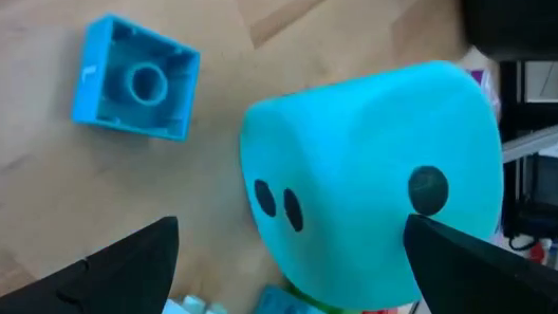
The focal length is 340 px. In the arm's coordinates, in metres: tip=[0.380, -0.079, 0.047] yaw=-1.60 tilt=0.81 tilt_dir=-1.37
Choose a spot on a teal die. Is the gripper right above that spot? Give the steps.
Teal die: pixel (377, 188)
Going straight down, the gripper lands at: (192, 195)
Gap right in the image: about 0.018 m
Gap up in the image: about 0.013 m
Image right, in the arm's axes = (cos(yaw), sin(yaw)) = (cos(-1.60), sin(-1.60)) = (-0.029, -1.000)
Image up, in the arm's axes = (-sin(yaw), cos(yaw)) = (1.000, -0.029)
Move = gap right * image right + gap up * image up = 0.018 * (-0.029, -1.000) + 0.013 * (1.000, -0.029) = (0.012, -0.018) m
Goal = tip + move = (0.380, -0.079) + (0.012, -0.018) = (0.392, -0.097) m
Length of the move = sqrt(0.012^2 + (-0.018)^2) = 0.022 m
Lined up (within 0.02 m)? 0.022 >= 0.02, so no
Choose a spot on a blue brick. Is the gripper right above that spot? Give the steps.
Blue brick: pixel (136, 77)
Going straight down, the gripper lands at: (192, 195)
Gap right in the image: about -0.030 m
Gap up in the image: about 0.047 m
Image right, in the arm's axes = (cos(yaw), sin(yaw)) = (cos(-1.60), sin(-1.60)) = (-0.029, -1.000)
Image up, in the arm's axes = (-sin(yaw), cos(yaw)) = (1.000, -0.029)
Move = gap right * image right + gap up * image up = -0.030 * (-0.029, -1.000) + 0.047 * (1.000, -0.029) = (0.048, 0.029) m
Goal = tip + move = (0.380, -0.079) + (0.048, 0.029) = (0.428, -0.050) m
Length of the move = sqrt(0.048^2 + 0.029^2) = 0.056 m
Lined up (within 0.02 m)? 0.056 >= 0.02, so no
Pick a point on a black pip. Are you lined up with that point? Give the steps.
Black pip: pixel (429, 190)
Going straight down, the gripper lands at: (192, 195)
Gap right in the image: about 0.037 m
Gap up in the image: about 0.010 m
Image right, in the arm's axes = (cos(yaw), sin(yaw)) = (cos(-1.60), sin(-1.60)) = (-0.029, -1.000)
Image up, in the arm's axes = (-sin(yaw), cos(yaw)) = (1.000, -0.029)
Move = gap right * image right + gap up * image up = 0.037 * (-0.029, -1.000) + 0.010 * (1.000, -0.029) = (0.009, -0.037) m
Goal = tip + move = (0.380, -0.079) + (0.009, -0.037) = (0.389, -0.116) m
Length of the move = sqrt(0.009^2 + (-0.037)^2) = 0.038 m
Lined up (within 0.02 m)? 0.038 >= 0.02, so no
